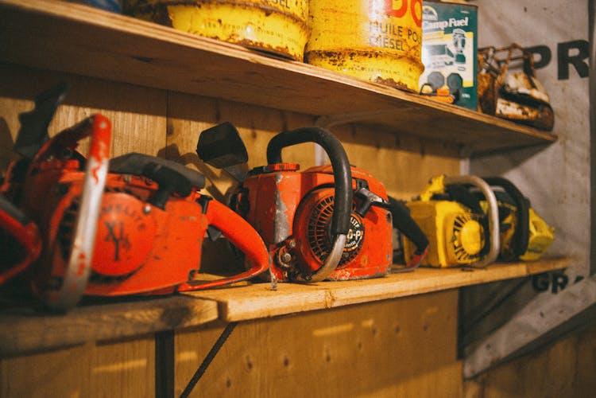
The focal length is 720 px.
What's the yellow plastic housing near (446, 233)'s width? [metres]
0.171 m
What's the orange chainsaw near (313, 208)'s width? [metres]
0.222 m
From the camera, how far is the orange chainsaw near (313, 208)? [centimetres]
108.0 cm
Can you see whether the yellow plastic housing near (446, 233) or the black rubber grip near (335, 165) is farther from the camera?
the yellow plastic housing
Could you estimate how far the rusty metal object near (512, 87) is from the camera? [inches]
61.8 in
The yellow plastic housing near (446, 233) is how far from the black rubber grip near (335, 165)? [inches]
17.7 in
